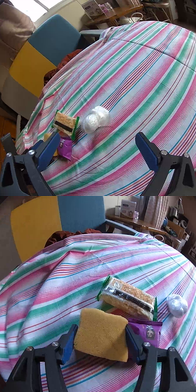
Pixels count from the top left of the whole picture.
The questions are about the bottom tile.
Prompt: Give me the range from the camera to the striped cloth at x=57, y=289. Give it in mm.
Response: 164

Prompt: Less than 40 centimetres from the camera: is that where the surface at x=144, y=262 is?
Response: Yes

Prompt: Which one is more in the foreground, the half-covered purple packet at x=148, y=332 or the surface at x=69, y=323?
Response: half-covered purple packet at x=148, y=332

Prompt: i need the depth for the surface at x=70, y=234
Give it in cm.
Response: 37.5

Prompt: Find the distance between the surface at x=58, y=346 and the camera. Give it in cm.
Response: 6.7

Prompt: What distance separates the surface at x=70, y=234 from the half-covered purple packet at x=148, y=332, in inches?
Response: 19.0

